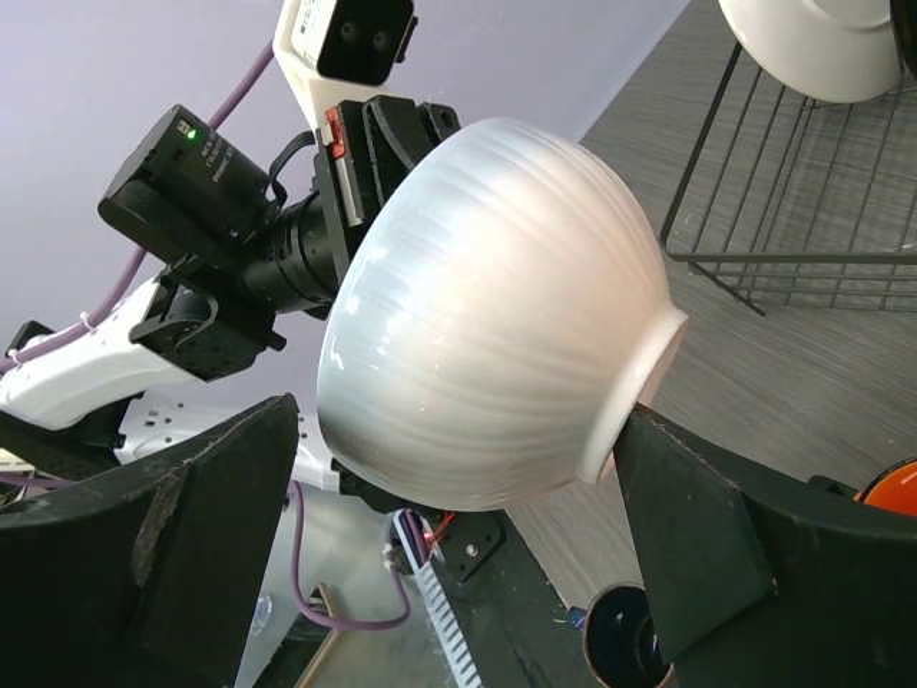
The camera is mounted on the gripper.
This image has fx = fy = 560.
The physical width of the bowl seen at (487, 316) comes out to 3 inches.
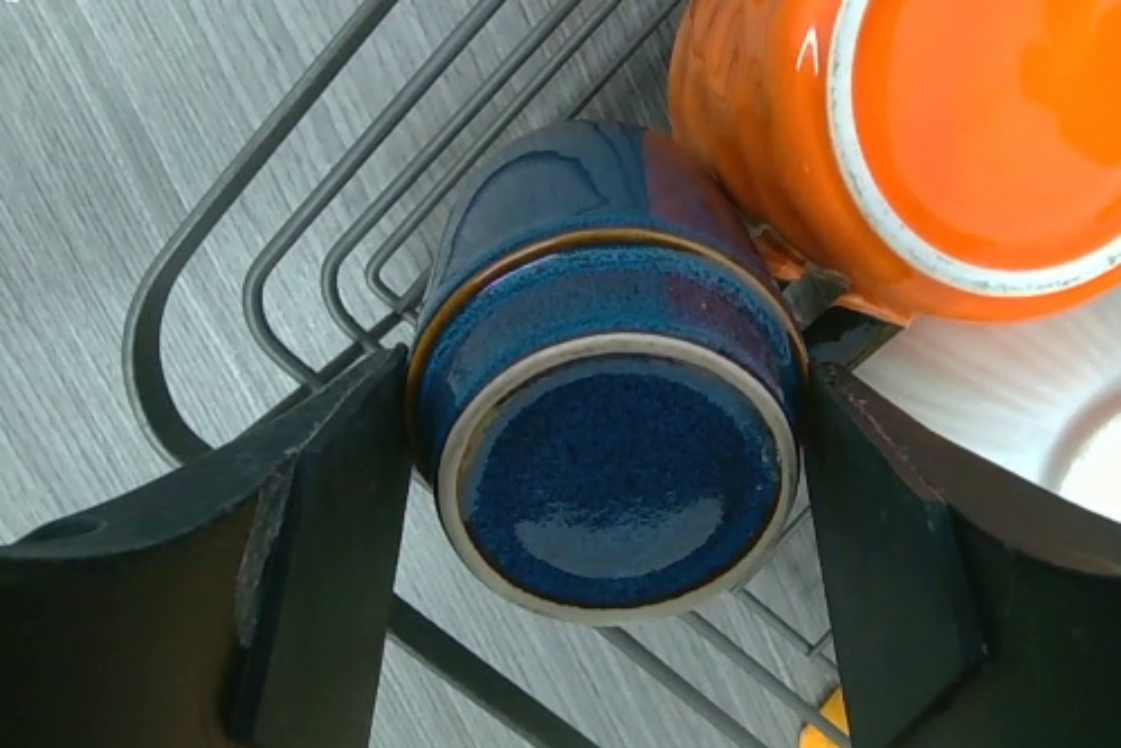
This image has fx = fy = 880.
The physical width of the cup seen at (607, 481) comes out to 2 inches.
